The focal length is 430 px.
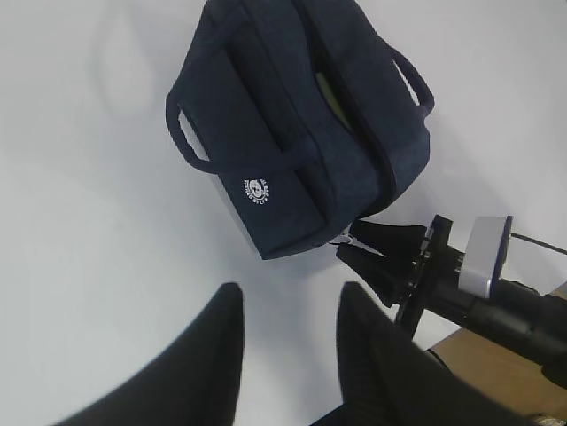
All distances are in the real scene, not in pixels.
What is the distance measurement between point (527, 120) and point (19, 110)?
70.9cm

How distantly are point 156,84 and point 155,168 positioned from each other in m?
0.103

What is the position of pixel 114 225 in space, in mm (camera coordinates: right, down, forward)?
(-179, 29, 465)

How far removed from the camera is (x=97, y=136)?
0.482m

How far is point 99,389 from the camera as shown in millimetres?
425

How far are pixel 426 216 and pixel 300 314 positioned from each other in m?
0.224

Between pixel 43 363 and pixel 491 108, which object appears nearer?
pixel 43 363

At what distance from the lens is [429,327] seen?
0.556m

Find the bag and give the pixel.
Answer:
(292, 150)

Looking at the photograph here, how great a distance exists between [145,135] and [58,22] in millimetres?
161

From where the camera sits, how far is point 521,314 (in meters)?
0.339

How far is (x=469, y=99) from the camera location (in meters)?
0.672

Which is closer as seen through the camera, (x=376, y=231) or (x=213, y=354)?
(x=213, y=354)

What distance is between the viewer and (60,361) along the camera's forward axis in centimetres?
42.0

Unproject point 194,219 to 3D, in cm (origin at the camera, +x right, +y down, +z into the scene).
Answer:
(-10.1, 2.4, 49.4)

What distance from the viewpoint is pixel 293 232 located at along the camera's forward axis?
408 mm

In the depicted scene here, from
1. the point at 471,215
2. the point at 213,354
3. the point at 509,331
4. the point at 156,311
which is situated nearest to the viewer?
the point at 213,354

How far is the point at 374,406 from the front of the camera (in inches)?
3.20
